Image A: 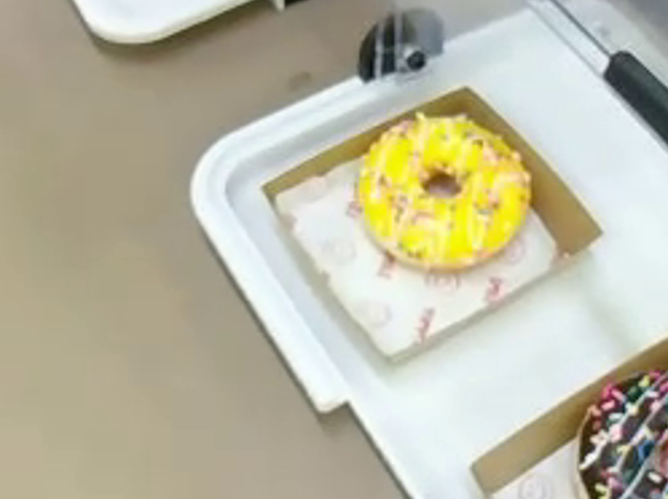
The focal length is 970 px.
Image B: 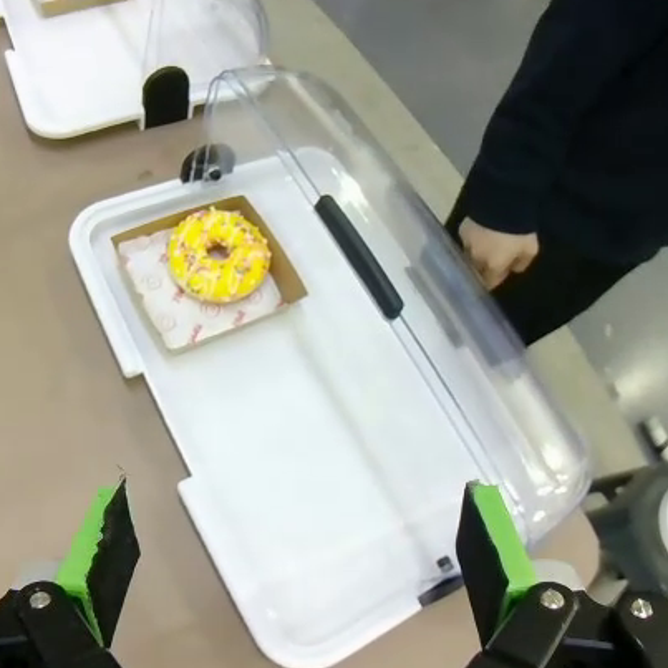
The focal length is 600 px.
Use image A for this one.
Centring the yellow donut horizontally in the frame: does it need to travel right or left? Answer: Left
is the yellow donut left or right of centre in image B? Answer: Left
